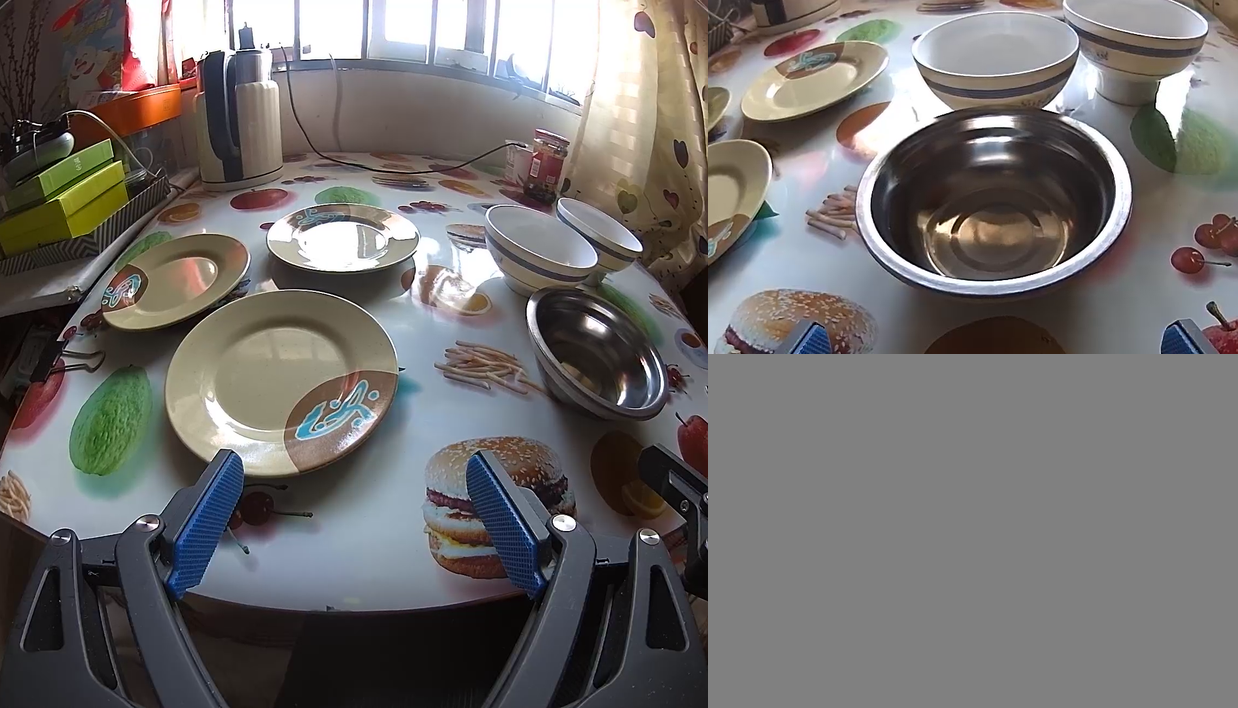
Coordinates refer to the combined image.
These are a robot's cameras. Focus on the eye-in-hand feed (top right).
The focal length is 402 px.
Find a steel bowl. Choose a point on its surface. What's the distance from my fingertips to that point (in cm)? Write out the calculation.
Where the fingertips would meet: at (996, 317), depth ~ 12.9 cm
Steel bowl: at (994, 198), depth ~ 22.5 cm
Forward = object depth - fingertip depth = 22.5 - 12.9 = 9.6 cm
Right of the fingertips ~ 0.0 cm
Down from the fingertips ~ -4.1 cm
Total distance = sqrt(forward**2 + right**2 + down**2) = sqrt(9.6**2 + 0.0**2 + (-4.1)**2) = 10.4 cm
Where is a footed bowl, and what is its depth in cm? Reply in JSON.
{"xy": [1135, 38], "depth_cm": 22.8}
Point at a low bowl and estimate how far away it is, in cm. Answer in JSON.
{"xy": [994, 61], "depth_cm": 28.2}
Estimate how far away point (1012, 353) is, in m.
0.165
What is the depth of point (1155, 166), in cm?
24.4
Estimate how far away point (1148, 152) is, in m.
0.253
